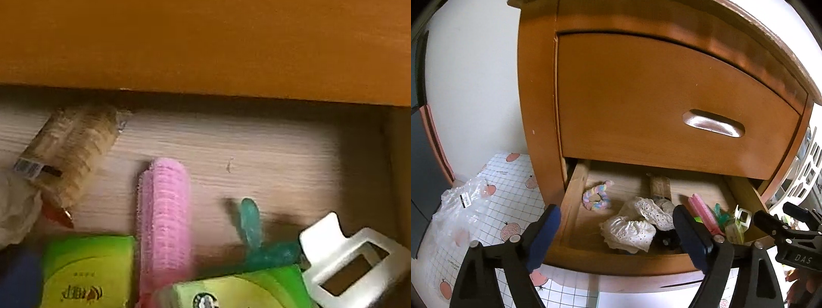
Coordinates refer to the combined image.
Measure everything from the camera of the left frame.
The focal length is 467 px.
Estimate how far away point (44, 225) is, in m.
0.255
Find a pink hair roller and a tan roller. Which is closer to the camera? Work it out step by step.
Pink hair roller: at (166, 223), depth ≈ 24.2 cm
Tan roller: at (81, 143), depth ≈ 28.4 cm
Compare the depths: 24.2 < 28.4
Closer to the camera: pink hair roller
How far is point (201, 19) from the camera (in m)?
0.166
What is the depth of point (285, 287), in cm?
19.2
